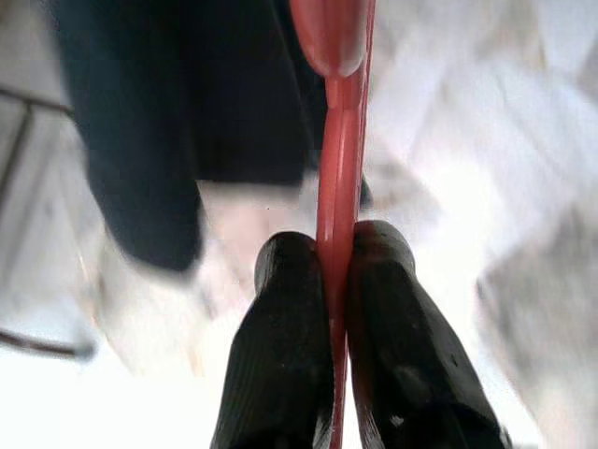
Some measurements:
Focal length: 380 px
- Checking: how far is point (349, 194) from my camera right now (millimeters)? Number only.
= 82
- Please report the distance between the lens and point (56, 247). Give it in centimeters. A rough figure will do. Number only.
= 81
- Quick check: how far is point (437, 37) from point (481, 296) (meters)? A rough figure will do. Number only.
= 0.51
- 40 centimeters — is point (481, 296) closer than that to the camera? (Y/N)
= N.
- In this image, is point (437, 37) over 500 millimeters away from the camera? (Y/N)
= Y.
